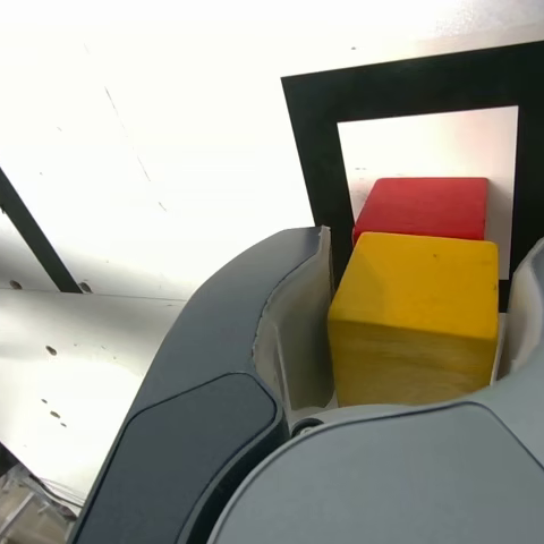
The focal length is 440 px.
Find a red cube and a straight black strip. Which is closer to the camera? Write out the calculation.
Red cube: at (423, 207), depth ≈ 14.7 cm
Straight black strip: at (9, 203), depth ≈ 24.7 cm
Comparison: 14.7 < 24.7
Answer: red cube
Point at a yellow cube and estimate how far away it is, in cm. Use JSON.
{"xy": [416, 319], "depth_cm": 10.3}
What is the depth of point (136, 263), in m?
0.246
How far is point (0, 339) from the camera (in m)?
0.357
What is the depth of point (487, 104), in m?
0.143
